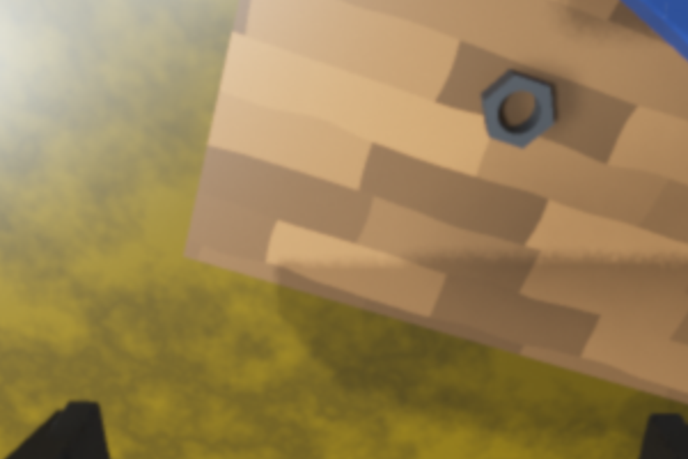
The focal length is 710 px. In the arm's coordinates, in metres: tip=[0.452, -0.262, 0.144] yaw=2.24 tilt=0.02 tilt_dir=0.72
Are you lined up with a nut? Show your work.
Nut: pixel (519, 129)
Going straight down, the gripper lands at: (375, 246)
Error right in the image ≈ 0.036 m
Error up in the image ≈ 0.035 m
Image right, in the arm's axes = (cos(yaw), sin(yaw)) = (cos(2.24), sin(2.24)) = (-0.620, 0.784)
Image up, in the arm's axes = (-sin(yaw), cos(yaw)) = (-0.784, -0.620)
Move = error right × image right + error up × image up = 0.036 × (-0.620, 0.784) + 0.035 × (-0.784, -0.620) = (-0.050, 0.007) m
New position = tip + move = (0.452, -0.262) + (-0.050, 0.007) = (0.402, -0.255) m
Length of the move = √((-0.050)² + 0.007²) = 0.050 m
Lined up (within 0.02 m)? 0.050 ≥ 0.02, so no
